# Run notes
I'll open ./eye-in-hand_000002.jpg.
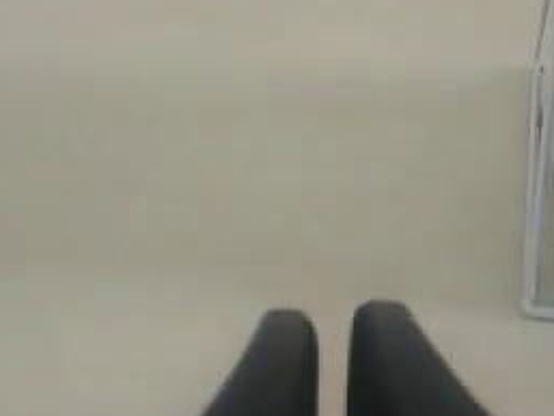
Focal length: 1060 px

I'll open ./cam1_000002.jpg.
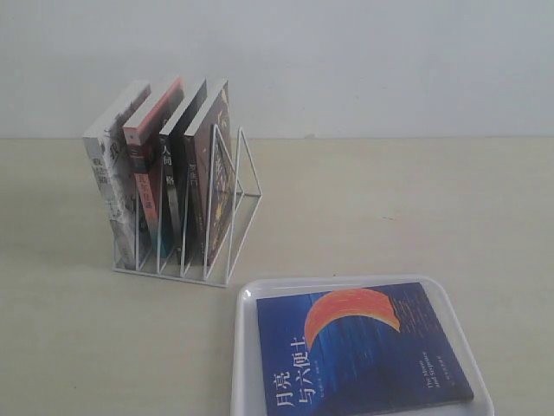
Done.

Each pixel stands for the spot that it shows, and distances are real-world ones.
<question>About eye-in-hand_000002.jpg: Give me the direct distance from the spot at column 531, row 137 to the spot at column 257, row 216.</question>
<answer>13.9 cm</answer>
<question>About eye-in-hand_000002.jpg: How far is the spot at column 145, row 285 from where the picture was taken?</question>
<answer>41.8 cm</answer>
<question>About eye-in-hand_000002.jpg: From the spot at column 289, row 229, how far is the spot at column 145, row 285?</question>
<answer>6.5 cm</answer>
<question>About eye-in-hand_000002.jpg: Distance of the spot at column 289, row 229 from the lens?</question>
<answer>44.3 cm</answer>
